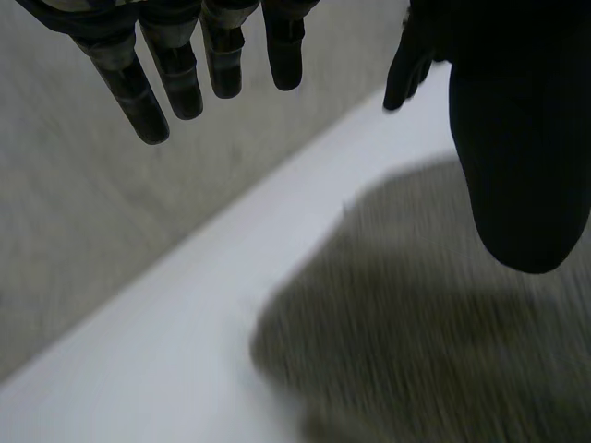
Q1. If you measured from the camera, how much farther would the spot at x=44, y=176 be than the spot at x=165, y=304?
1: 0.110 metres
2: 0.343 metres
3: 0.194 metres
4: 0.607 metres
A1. 1: 0.110 metres

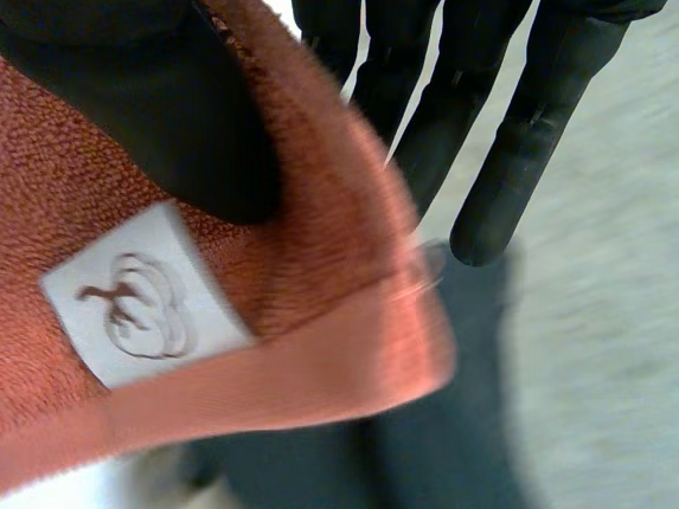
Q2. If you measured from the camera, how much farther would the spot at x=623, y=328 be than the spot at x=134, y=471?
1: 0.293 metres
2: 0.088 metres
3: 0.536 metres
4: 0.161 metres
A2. 1: 0.293 metres

